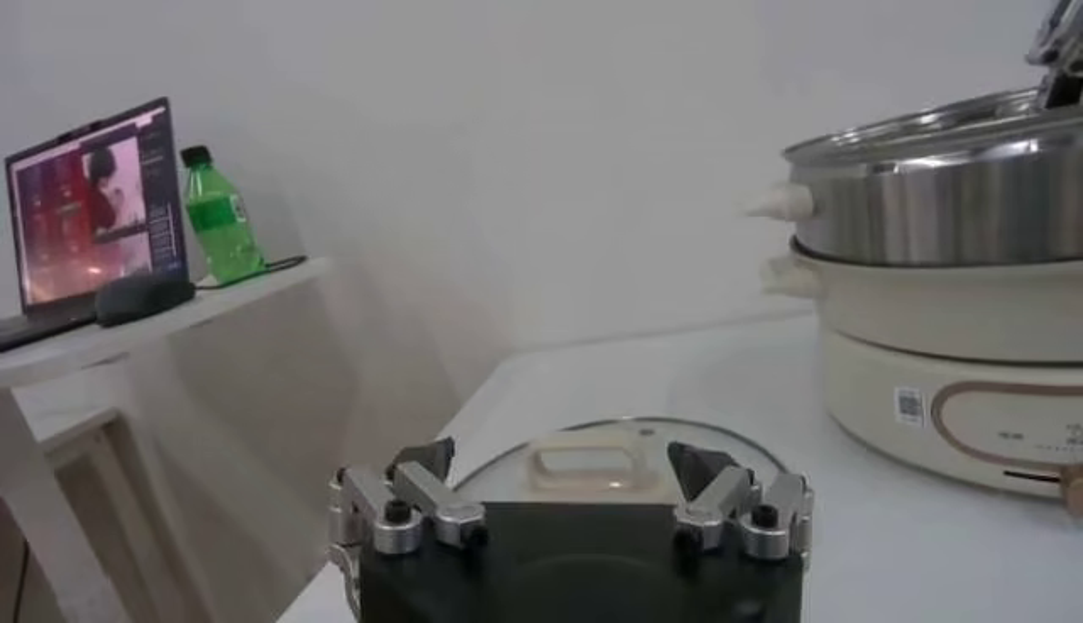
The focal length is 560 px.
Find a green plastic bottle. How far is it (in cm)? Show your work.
Pixel: (222, 214)
Edges: (192, 223), (240, 203)
Size in the image = √((240 - 192)² + (223 - 203)²) = 52 px
Physical size ≈ 6.1 cm
Distance from the camera = focal length × physical size / size in the image = 560 × 6.1 / 52 = 65.7 cm
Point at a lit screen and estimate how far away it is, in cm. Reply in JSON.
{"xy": [93, 203], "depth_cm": 81.3}
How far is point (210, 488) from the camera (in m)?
1.208
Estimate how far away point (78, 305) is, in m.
0.776
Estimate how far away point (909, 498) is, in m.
0.357
